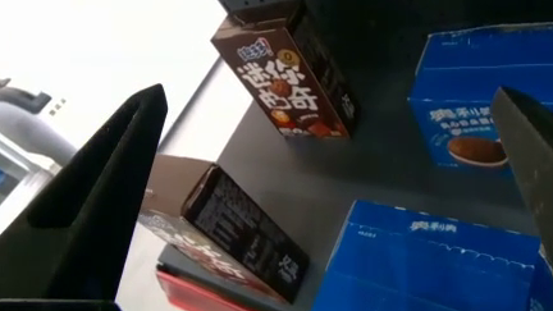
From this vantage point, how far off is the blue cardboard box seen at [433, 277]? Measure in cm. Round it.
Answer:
22 cm
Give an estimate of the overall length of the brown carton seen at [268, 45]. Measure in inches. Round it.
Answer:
6 in
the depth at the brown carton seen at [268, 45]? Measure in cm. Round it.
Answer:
37 cm
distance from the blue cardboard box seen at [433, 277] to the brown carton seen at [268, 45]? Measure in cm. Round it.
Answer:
23 cm
